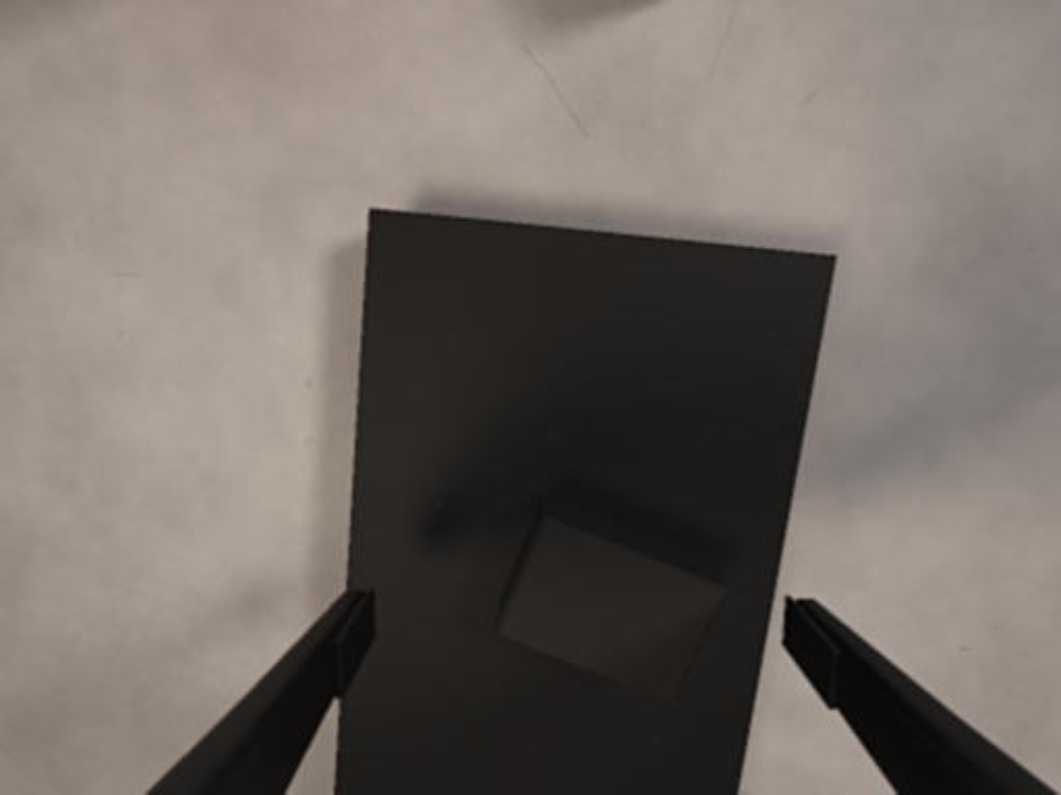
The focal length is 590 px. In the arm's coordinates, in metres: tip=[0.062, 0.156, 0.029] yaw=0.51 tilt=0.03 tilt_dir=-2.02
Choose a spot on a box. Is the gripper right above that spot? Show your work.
Box: at (595, 423)
Going straight down, the gripper lands at: (576, 593)
Gap right in the picture: about 0.006 m
Gap up in the picture: about 0.044 m
Picture right, in the arm's axes = (cos(yaw), sin(yaw)) = (cos(0.51), sin(0.51)) = (0.873, 0.488)
Picture up, in the arm's axes = (-sin(yaw), cos(yaw)) = (-0.488, 0.873)
Move = gap right * picture right + gap up * picture up = 0.006 * (0.873, 0.488) + 0.044 * (-0.488, 0.873) = (-0.016, 0.041) m
New position = tip + move = (0.062, 0.156) + (-0.016, 0.041) = (0.046, 0.197) m
Distance to move = sqrt((-0.016)^2 + 0.041^2) = 0.044 m
Lined up (within 0.02 m)? 0.044 >= 0.02, so no
